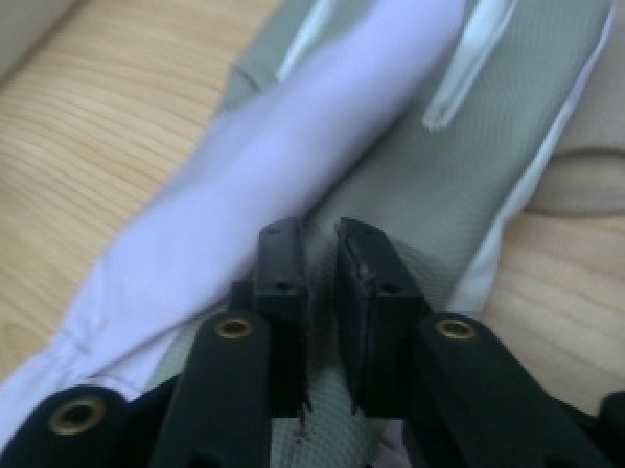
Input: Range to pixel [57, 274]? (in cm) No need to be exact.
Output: Close to 17 cm.
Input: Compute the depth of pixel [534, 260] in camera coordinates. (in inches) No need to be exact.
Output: That's 5 in.
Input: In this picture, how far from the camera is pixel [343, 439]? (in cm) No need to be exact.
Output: It's 8 cm away.
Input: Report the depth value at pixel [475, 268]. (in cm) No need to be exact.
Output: It's roughly 10 cm from the lens.
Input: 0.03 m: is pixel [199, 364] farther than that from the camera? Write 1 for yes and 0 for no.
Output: 1
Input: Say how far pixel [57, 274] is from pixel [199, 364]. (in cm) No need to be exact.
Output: They're about 14 cm apart.
